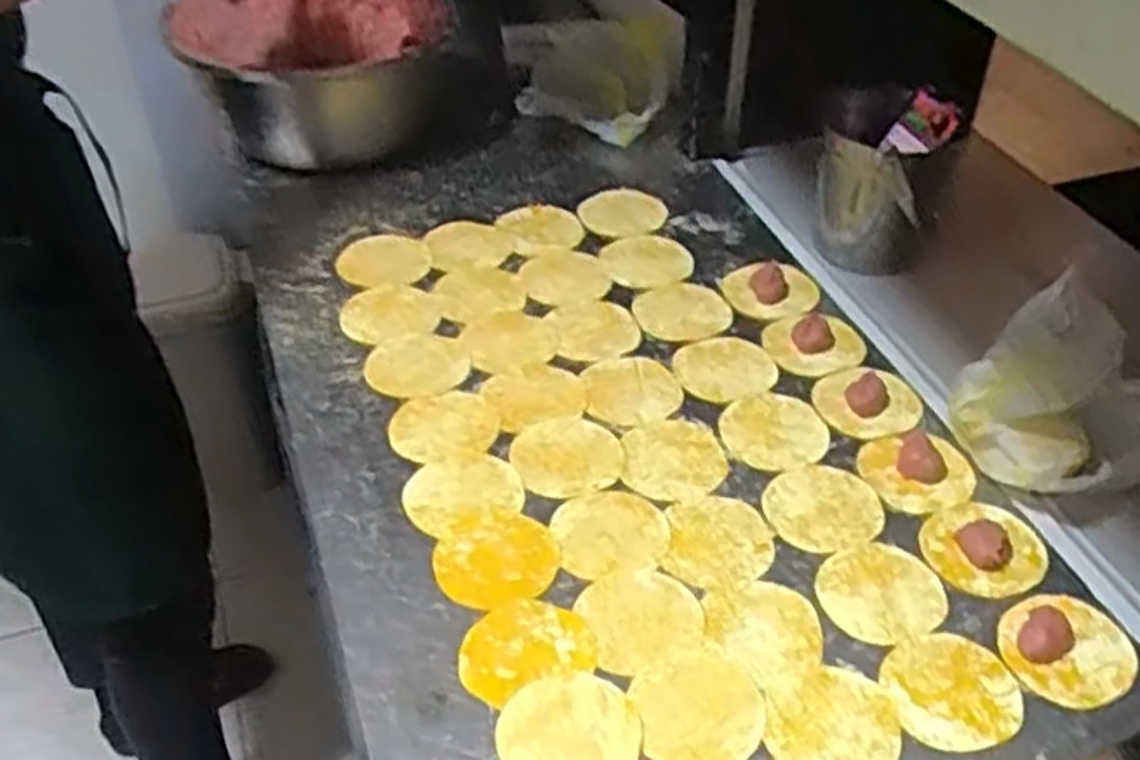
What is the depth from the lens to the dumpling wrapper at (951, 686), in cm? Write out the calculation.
Edges: (884, 691), (1021, 691)
Real size across the line of sight ≈ 8.6 cm
Size in pixels = 1021 - 884 = 137 px
Focal length ≈ 1020 px
Depth = focal length × real size / size in pixels = 1020 × 8.6 / 137 = 64.0 cm
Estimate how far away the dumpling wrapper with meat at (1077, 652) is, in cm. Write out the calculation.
Edges: (999, 655), (1138, 655)
Real size across the line of sight ≈ 9.0 cm
Size in pixels = 1138 - 999 = 139 px
Depth = focal length × real size / size in pixels = 1020 × 9.0 / 139 = 66.0 cm
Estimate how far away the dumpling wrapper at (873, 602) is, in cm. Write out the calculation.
Edges: (815, 596), (947, 596)
Real size across the line of sight ≈ 8.9 cm
Size in pixels = 947 - 815 = 132 px
Depth = focal length × real size / size in pixels = 1020 × 8.9 / 132 = 68.8 cm
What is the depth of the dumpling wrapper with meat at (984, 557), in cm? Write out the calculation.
Edges: (920, 549), (1047, 550)
Real size across the line of sight ≈ 9.0 cm
Size in pixels = √((1047 - 920)² + (550 - 549)²) = 127 px
Depth = focal length × real size / size in pixels = 1020 × 9.0 / 127 = 72.3 cm
